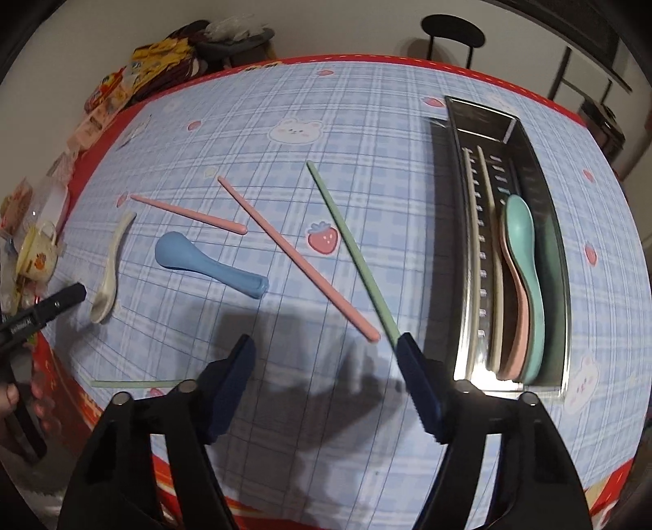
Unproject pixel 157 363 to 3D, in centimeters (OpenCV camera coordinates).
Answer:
(-15.0, 8.4, 17.9)

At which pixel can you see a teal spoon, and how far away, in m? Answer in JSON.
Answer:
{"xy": [525, 265], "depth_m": 0.146}

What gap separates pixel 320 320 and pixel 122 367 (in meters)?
0.21

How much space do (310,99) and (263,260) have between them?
0.787 feet

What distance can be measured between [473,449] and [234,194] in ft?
0.83

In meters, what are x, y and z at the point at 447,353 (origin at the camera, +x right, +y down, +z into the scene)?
(0.086, 0.057, 0.152)

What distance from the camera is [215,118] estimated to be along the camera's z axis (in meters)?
0.30

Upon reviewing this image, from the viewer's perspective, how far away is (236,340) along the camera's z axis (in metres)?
0.18

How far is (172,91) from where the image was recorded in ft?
1.37

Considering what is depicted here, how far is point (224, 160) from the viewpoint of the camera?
0.26 meters

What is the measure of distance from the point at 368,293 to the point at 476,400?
121 mm

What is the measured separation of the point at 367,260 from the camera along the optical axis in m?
0.19

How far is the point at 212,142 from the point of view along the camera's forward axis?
277 mm

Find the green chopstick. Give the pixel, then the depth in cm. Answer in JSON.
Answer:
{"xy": [354, 253], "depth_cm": 18.7}

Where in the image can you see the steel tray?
(551, 272)

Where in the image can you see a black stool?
(452, 29)

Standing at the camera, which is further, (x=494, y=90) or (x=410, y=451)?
(x=494, y=90)

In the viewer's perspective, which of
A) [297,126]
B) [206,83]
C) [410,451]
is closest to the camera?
[410,451]

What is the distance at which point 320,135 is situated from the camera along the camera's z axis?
247mm

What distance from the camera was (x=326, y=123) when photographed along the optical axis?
255mm

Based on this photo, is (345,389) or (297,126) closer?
(345,389)
